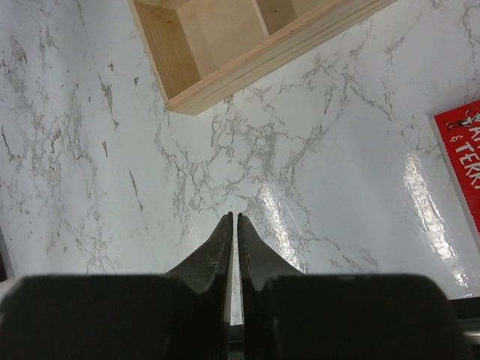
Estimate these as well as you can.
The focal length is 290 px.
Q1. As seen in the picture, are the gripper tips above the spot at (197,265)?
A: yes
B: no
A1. A: yes

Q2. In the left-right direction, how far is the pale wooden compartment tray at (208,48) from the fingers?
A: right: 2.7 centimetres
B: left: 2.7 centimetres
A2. B: left: 2.7 centimetres

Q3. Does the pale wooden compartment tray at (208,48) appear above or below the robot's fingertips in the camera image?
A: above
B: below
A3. A: above

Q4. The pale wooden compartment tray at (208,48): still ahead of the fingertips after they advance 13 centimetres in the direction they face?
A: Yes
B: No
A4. A: Yes

